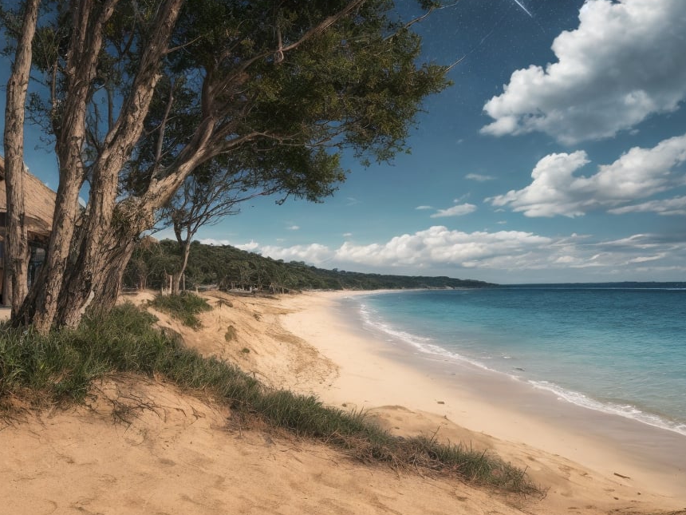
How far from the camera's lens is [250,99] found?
7830 millimetres

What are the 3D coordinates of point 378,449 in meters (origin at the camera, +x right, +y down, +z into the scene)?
(0.43, 2.27, 4.91)

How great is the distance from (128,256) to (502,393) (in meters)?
9.54

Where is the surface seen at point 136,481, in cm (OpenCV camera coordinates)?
(-164, 181, 350)

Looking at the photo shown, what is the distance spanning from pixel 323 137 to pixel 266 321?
45.9 ft

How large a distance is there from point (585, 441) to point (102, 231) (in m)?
8.94

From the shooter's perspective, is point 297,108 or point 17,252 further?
point 297,108

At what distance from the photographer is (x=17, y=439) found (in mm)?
3720

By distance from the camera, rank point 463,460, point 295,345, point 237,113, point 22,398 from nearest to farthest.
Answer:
1. point 22,398
2. point 463,460
3. point 237,113
4. point 295,345

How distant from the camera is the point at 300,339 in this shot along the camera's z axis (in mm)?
16993

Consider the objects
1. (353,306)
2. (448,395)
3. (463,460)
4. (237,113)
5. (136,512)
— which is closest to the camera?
(136,512)

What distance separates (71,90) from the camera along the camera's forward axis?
5.95 meters

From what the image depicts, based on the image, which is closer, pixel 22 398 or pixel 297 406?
pixel 22 398

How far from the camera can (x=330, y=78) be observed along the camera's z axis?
303 inches

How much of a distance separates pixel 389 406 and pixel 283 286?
163 ft

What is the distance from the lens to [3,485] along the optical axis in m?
3.21

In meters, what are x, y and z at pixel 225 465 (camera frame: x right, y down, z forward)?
(-1.10, 1.97, 4.05)

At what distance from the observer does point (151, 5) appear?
8168 millimetres

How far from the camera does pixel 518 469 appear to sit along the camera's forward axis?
548 centimetres

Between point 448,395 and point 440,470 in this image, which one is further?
point 448,395

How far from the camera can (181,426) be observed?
15.0 feet

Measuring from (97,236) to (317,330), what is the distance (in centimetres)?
1799

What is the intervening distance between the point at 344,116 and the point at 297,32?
5.97 ft
